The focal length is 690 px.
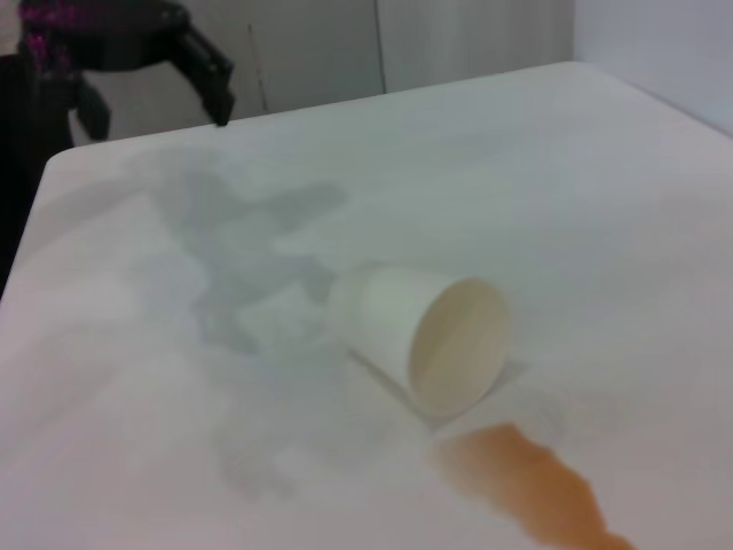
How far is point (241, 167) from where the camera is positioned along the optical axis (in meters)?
0.65

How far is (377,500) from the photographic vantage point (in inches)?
12.74

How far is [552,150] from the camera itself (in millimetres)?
631

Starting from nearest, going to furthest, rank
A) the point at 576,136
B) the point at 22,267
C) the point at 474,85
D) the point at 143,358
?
the point at 143,358, the point at 22,267, the point at 576,136, the point at 474,85

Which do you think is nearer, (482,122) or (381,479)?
(381,479)

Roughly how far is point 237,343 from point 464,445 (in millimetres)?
159

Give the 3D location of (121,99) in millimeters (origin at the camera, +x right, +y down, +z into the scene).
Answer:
(-644, -454, 1786)

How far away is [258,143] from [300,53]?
46.76 inches

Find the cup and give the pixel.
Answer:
(424, 339)

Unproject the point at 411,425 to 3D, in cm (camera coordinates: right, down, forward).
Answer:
(1.9, 7.8, 36.1)

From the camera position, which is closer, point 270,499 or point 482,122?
point 270,499

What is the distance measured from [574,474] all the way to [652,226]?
247 mm

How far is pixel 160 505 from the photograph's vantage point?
0.33m

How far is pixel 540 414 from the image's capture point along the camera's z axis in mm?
362

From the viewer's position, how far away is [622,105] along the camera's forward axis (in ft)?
2.31

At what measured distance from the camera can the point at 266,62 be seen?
179.5cm

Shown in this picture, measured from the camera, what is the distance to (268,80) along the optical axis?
182.4 cm
